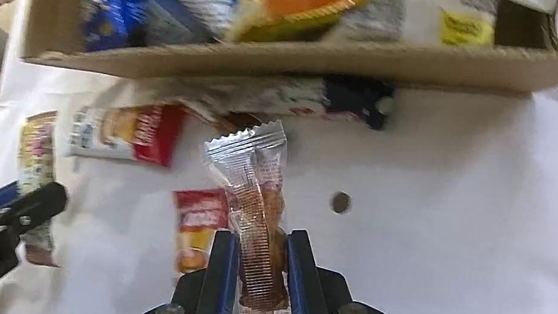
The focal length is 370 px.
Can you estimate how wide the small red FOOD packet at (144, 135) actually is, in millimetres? 34 millimetres.
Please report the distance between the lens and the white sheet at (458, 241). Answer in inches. 6 inches.
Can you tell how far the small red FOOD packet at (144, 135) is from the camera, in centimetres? 23 centimetres.
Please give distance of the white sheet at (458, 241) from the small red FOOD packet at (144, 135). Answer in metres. 0.19 metres.
